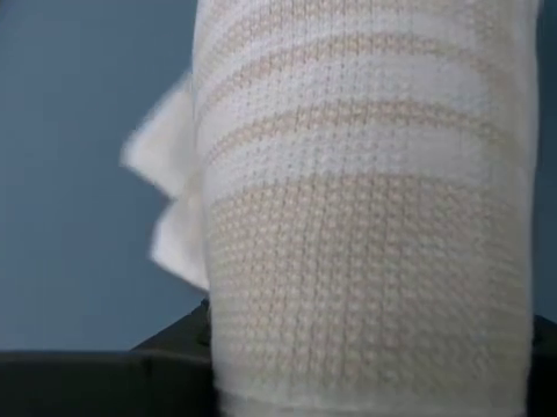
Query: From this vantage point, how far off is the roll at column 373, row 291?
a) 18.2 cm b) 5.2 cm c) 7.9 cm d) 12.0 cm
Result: b)
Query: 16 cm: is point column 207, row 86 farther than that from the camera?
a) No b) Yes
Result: a)
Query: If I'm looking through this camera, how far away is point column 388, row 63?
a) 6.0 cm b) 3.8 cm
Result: a)
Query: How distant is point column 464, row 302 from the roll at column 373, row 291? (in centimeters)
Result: 1.4 cm.
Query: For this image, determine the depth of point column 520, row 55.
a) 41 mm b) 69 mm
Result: b)
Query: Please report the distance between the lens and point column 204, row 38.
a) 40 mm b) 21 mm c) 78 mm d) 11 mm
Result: c)
